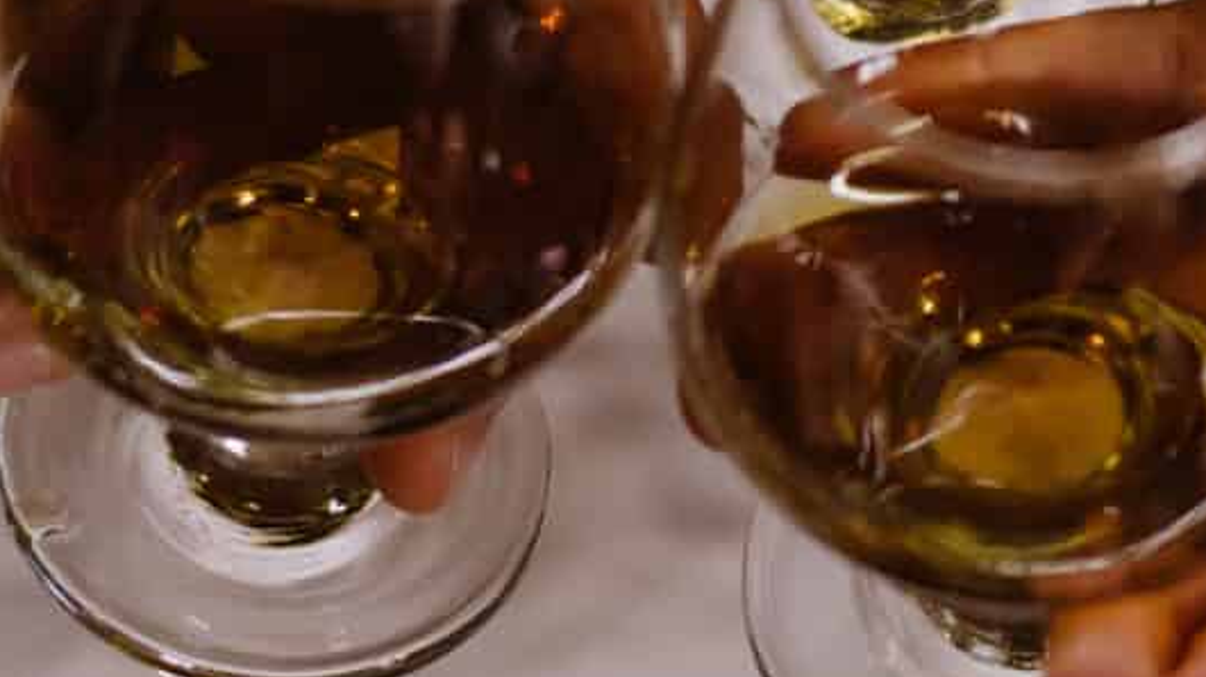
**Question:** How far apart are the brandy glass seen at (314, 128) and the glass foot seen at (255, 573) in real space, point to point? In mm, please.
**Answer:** 106

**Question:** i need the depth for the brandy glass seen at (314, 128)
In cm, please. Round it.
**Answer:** 51

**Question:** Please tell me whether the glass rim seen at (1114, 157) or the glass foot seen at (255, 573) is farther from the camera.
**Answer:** glass foot

